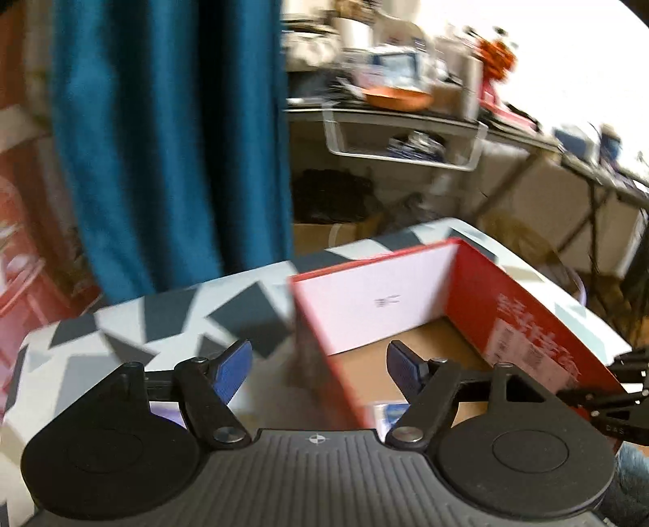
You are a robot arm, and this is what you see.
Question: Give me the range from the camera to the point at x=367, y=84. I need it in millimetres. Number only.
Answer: 680

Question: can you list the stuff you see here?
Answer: there's a black gripper, an open box, a table with a geometric pattern, a blue curtain, and a cluttered desk with an orange bowl and some orange flowers.

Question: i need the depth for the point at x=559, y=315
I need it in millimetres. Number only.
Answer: 406

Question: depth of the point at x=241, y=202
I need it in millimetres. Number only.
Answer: 491

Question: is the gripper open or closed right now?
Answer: it's open

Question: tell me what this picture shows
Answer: a black gripper is held over an open red and white box on a patterned table, with a blue curtain and a messy desk in the background.

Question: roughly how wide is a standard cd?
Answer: about 12 cm across

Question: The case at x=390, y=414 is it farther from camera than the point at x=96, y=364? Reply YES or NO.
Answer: NO.

